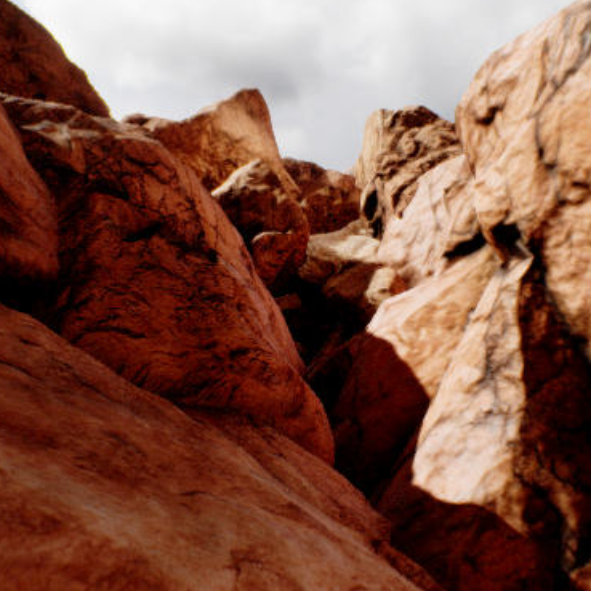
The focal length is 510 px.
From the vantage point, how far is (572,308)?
14.5 metres

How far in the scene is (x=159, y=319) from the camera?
49.8 feet

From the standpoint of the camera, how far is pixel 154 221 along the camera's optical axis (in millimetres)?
19513

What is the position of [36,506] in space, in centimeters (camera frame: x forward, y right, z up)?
(450, -228, -185)

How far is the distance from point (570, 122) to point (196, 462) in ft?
44.0

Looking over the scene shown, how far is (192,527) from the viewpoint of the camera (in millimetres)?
5555

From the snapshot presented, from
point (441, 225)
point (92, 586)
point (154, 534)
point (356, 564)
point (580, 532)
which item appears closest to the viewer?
point (92, 586)

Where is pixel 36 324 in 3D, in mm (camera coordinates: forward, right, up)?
(8944, -4563, -494)

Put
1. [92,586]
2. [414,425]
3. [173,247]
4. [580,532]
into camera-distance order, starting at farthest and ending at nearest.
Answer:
[173,247] > [414,425] > [580,532] > [92,586]

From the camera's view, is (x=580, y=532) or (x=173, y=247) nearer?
(x=580, y=532)

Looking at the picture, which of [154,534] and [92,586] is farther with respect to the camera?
[154,534]

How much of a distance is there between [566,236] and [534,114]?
13.2 ft

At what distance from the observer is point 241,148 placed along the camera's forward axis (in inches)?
2185

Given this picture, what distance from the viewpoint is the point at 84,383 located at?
8438mm

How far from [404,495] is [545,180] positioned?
32.7 ft

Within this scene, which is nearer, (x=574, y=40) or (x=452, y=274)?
(x=574, y=40)

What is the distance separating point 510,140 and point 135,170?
45.7 ft

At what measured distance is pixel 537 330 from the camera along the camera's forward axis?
14.8 m

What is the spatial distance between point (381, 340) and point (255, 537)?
15.5 meters

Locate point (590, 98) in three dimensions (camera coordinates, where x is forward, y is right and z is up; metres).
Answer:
(13.71, 7.86, 5.28)

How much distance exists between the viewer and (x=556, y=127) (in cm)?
1465

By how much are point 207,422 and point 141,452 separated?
5366 mm

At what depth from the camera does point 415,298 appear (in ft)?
73.1
